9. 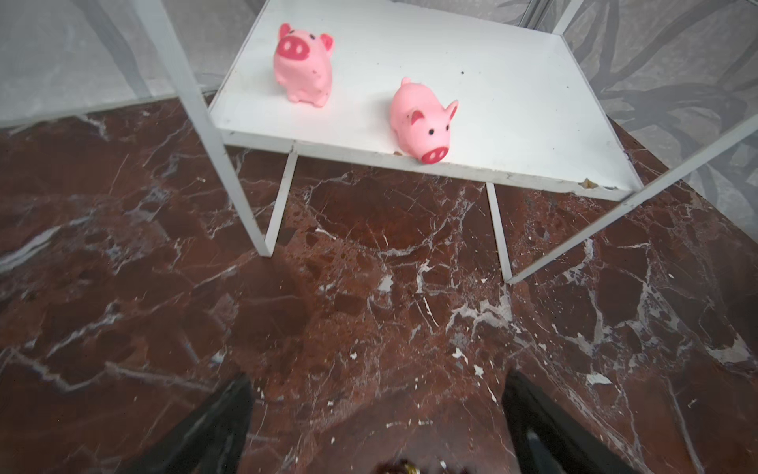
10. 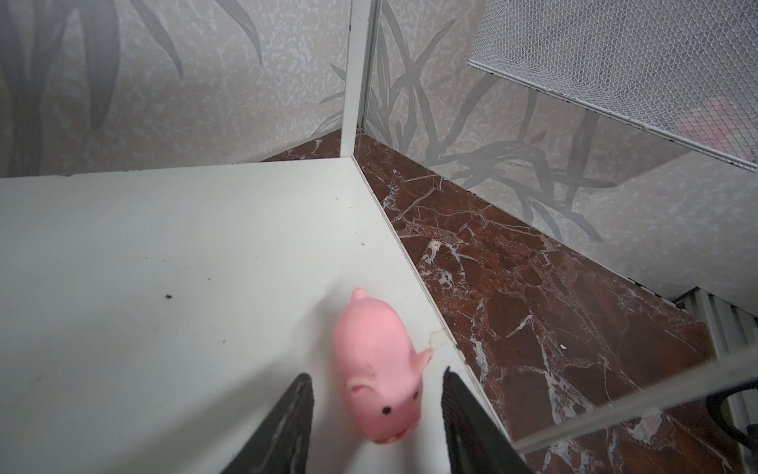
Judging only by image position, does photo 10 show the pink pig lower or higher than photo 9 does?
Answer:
lower
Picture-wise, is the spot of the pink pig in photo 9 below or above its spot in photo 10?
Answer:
above
